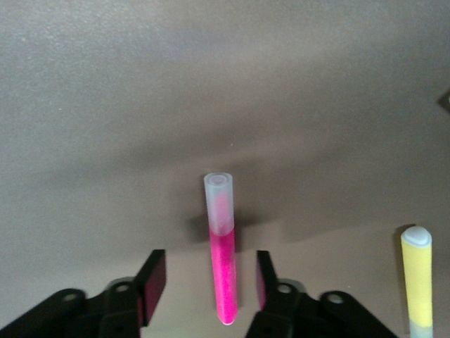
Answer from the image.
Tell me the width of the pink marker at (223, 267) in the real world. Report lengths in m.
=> 0.016 metres
